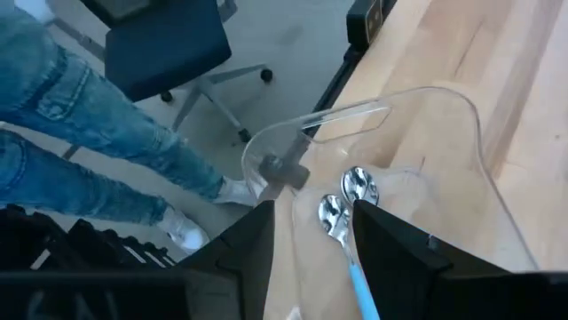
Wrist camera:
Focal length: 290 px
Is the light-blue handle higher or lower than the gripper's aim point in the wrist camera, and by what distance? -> Down: 13.7 cm
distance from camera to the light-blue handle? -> Approximately 24.4 cm
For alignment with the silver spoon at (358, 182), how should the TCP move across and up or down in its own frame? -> Right: 5.9 cm; down: 6.0 cm
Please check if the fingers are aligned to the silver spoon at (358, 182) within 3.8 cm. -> No
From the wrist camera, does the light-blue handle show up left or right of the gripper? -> Right
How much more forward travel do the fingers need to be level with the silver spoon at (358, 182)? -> Approximately 15.6 cm
